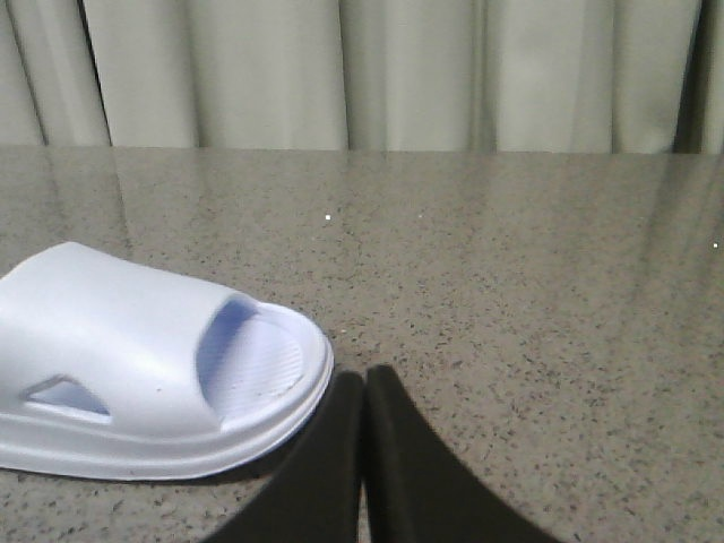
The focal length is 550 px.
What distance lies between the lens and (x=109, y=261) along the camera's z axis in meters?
0.239

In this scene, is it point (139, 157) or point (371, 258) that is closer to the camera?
point (371, 258)

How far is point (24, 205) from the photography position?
453mm

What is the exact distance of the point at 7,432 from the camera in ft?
0.657

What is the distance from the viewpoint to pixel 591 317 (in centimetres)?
30.2

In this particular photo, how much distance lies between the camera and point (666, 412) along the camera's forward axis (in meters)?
0.235

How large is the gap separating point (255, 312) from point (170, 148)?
1.383ft

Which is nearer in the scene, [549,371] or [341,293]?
[549,371]

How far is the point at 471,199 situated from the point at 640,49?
269mm

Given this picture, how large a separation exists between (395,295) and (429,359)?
6.3 cm

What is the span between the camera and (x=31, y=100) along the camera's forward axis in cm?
60.9

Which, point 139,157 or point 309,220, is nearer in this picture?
point 309,220

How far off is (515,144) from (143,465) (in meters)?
0.531

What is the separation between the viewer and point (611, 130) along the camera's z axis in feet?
2.005

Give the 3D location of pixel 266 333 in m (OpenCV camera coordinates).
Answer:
(-0.045, 0.033, 0.249)

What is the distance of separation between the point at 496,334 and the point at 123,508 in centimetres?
18.4

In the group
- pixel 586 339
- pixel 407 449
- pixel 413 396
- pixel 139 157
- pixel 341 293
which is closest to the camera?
pixel 407 449

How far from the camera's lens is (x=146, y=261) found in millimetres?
362

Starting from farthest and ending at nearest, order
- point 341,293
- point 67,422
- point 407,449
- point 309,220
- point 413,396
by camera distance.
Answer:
point 309,220 > point 341,293 > point 413,396 > point 67,422 > point 407,449

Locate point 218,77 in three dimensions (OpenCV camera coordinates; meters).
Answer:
(-0.160, -0.198, 0.605)

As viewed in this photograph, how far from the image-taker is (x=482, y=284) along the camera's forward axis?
1.104 feet

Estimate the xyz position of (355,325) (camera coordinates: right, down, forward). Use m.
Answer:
(-0.006, 0.035, 0.294)

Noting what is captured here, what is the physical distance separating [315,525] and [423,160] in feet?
1.795
